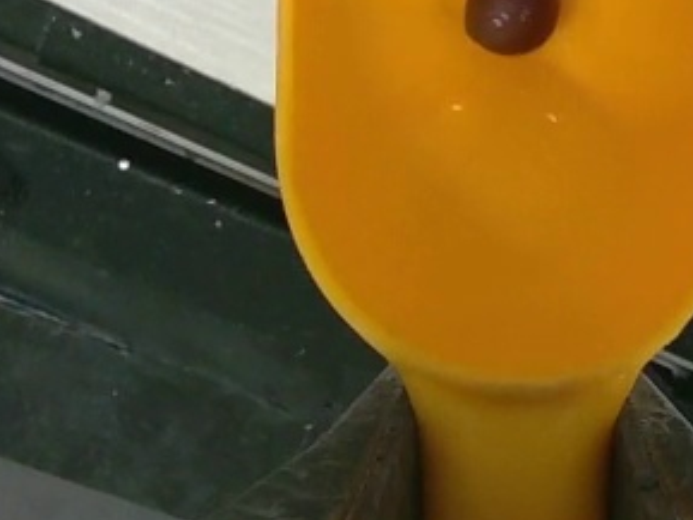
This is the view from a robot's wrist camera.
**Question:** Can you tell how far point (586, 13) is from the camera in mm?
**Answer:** Its depth is about 124 millimeters.

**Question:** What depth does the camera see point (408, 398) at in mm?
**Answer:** Roughly 120 millimeters from the viewpoint.

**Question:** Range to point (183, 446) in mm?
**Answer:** About 350 millimeters from the camera.

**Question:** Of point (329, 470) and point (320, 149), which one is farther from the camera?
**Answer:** Point (320, 149) is further.

